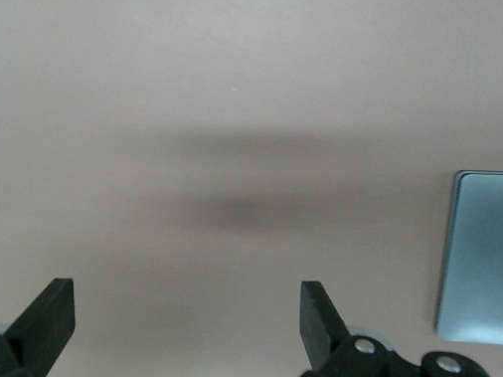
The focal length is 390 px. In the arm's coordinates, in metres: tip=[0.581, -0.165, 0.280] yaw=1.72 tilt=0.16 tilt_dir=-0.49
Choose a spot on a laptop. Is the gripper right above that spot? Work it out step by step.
Laptop: at (488, 259)
Going straight down, the gripper lands at: (228, 142)
Offset right in the picture ≈ 0.296 m
Offset up in the picture ≈ -0.132 m
Picture right, in the arm's axes = (cos(yaw), sin(yaw)) = (cos(1.72), sin(1.72)) = (-0.149, 0.989)
Picture up, in the arm's axes = (-sin(yaw), cos(yaw)) = (-0.989, -0.149)
Move = offset right × picture right + offset up × picture up = 0.296 × (-0.149, 0.989) + (-0.132) × (-0.989, -0.149) = (0.086, 0.312) m
Goal = tip + move = (0.581, -0.165) + (0.086, 0.312) = (0.667, 0.147) m
Length of the move = √(0.086² + 0.312²) = 0.324 m
Lined up (within 0.02 m)? 0.324 ≥ 0.02, so no
